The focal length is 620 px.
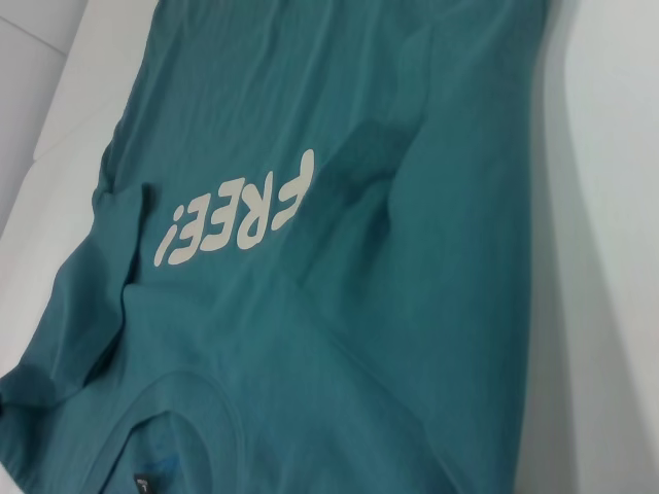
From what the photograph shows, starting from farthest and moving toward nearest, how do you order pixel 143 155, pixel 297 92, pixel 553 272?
pixel 143 155 > pixel 297 92 > pixel 553 272

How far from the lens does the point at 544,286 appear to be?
9.63 inches

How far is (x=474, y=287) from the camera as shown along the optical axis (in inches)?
10.12

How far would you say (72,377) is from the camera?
50.0 centimetres

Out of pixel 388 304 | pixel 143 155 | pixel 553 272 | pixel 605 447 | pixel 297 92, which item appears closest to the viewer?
pixel 605 447

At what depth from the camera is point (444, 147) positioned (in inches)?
11.19

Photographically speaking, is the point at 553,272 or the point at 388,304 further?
the point at 388,304

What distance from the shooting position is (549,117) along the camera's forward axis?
0.869ft

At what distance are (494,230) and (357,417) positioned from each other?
0.101 meters

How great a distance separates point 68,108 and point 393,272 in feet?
2.526

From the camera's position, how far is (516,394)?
0.237 metres

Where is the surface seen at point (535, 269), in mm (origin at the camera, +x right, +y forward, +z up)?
(80, 250, -8)

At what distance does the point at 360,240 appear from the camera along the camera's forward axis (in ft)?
1.009

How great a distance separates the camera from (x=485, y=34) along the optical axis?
0.975 feet

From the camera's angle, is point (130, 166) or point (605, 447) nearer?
point (605, 447)

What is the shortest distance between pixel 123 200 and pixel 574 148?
428 millimetres

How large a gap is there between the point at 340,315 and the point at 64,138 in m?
0.692

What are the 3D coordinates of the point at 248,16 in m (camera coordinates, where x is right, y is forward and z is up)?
(-0.074, 0.535, 0.198)

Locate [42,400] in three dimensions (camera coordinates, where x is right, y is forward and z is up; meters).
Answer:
(-0.249, 0.536, -0.129)

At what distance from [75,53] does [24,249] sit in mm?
374

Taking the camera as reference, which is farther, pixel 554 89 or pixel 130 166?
pixel 130 166

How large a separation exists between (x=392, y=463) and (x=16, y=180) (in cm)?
90.7

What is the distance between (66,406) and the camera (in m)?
0.514
